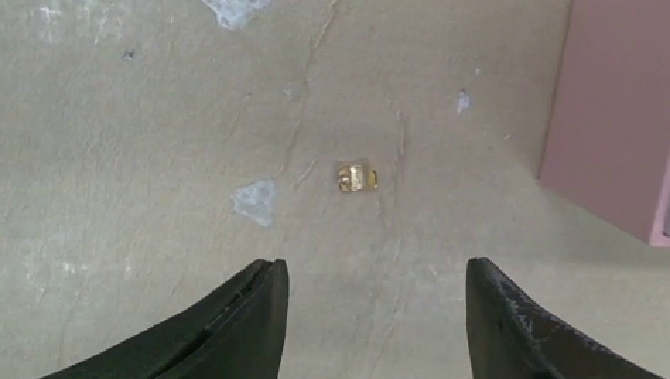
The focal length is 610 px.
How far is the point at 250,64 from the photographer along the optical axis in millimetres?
215

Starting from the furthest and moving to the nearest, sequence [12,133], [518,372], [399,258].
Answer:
1. [399,258]
2. [12,133]
3. [518,372]

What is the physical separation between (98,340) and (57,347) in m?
0.014

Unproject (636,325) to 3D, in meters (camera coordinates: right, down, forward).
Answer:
(0.134, 0.061, 0.257)

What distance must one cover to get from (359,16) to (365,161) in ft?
0.173

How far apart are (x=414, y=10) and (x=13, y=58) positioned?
0.441 ft

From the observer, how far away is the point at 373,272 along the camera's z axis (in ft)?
0.782

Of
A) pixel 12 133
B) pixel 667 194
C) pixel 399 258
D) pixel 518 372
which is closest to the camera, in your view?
pixel 518 372

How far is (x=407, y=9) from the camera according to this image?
21.5cm

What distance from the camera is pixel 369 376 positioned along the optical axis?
0.249 m

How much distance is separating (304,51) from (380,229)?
0.238 feet

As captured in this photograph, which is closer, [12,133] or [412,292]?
[12,133]

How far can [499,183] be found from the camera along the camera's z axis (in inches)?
9.24

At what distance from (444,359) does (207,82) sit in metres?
0.144

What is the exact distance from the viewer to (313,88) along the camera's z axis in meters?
0.219

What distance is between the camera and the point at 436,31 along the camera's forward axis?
21.8 cm

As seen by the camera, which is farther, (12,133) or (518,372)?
(12,133)

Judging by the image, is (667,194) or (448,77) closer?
(667,194)

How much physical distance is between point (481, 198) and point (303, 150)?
0.072 metres

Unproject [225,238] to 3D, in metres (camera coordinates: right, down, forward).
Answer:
(-0.039, 0.018, 0.229)

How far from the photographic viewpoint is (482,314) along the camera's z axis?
0.369ft

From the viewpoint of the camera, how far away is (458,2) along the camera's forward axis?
0.710 ft

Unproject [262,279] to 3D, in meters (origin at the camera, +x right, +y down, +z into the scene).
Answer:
(-0.014, 0.018, 0.127)
